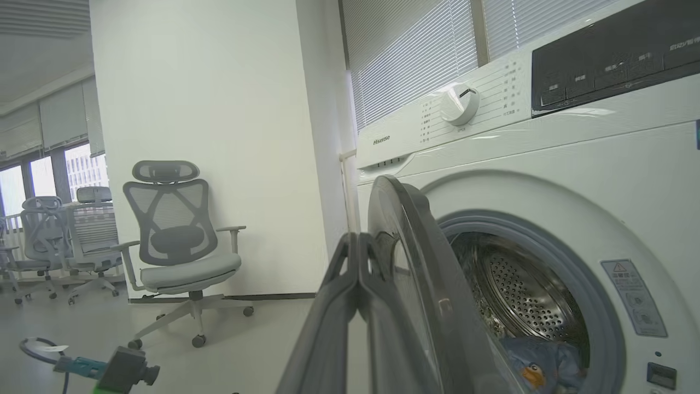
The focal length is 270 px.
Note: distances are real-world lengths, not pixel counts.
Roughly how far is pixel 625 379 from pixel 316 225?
59.49 inches

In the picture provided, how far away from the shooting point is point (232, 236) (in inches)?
67.78

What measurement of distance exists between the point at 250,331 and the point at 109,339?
0.895 meters

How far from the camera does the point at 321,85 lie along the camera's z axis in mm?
1799

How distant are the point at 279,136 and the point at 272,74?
391 mm

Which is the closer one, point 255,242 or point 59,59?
point 255,242

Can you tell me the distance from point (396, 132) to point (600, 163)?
12.36 inches

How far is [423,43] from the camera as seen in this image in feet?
4.636

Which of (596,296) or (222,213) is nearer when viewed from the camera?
(596,296)

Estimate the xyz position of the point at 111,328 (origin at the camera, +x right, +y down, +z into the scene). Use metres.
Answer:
(-1.554, 0.860, 1.661)

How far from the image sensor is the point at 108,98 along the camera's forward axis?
2.077 m

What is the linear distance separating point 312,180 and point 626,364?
1.521 meters

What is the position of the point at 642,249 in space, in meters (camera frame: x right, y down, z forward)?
(0.266, 0.050, 0.235)

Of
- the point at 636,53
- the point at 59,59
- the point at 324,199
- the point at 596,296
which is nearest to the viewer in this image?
the point at 636,53

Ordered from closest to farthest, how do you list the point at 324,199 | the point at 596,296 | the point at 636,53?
the point at 636,53 < the point at 596,296 < the point at 324,199

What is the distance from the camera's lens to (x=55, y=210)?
2.704 m

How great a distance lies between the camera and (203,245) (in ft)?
5.896

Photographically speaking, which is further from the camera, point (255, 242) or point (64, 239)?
point (64, 239)

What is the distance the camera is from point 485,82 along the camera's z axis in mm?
359

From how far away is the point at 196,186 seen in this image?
1.833 meters

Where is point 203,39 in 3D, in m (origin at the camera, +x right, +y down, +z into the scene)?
(-1.008, -1.058, 1.784)

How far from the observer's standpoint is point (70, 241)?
103.59 inches

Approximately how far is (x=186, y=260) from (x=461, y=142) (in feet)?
6.211
